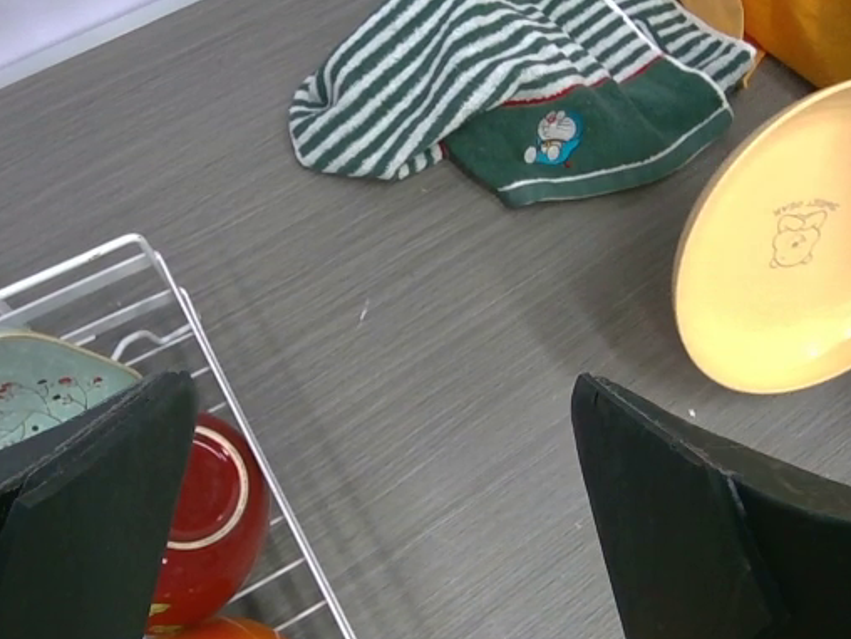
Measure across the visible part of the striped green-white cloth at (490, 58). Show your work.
Actual size ≈ 30.2 cm
Edge pixels: (352, 34), (725, 99)
Size in pixels = √((725 - 352)² + (99 - 34)²) = 379 px
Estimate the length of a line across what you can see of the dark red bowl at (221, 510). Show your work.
Actual size ≈ 9.3 cm
Edge pixels: (195, 623), (242, 435)
Size in pixels = √((242 - 195)² + (623 - 435)²) = 194 px
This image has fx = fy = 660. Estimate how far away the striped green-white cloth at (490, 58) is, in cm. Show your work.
Distance = focal length · actual size / size in pixels = 660 · 30.2 / 379 = 52.6 cm
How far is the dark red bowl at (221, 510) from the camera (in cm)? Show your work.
Distance = focal length · actual size / size in pixels = 660 · 9.3 / 194 = 31.6 cm
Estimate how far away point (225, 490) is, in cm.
31.1
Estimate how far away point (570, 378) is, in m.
0.46
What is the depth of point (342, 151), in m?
0.49
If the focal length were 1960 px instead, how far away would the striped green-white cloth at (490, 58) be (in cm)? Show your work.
Distance = focal length · actual size / size in pixels = 1960 · 30.2 / 379 = 156.2 cm
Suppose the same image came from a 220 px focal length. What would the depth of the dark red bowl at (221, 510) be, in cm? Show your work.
Distance = focal length · actual size / size in pixels = 220 · 9.3 / 194 = 10.5 cm
